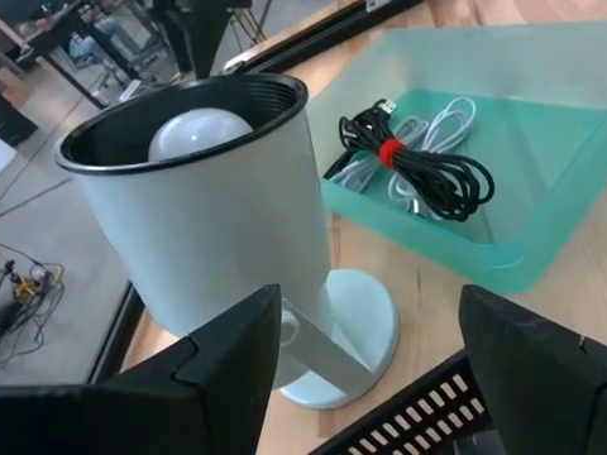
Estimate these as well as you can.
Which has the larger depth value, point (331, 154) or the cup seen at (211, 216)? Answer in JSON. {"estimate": "point (331, 154)"}
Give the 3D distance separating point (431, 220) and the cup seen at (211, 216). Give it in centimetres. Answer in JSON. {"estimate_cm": 21.6}
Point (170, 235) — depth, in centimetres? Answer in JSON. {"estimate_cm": 15.3}
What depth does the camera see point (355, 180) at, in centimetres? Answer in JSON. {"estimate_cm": 37.7}
